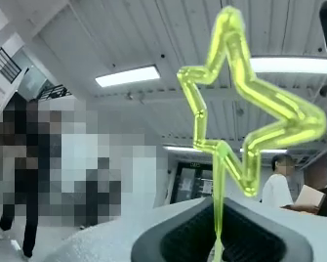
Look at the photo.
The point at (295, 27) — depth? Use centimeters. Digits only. 102
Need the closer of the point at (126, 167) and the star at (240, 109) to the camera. star at (240, 109)
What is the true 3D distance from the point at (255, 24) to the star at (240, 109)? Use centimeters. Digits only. 169
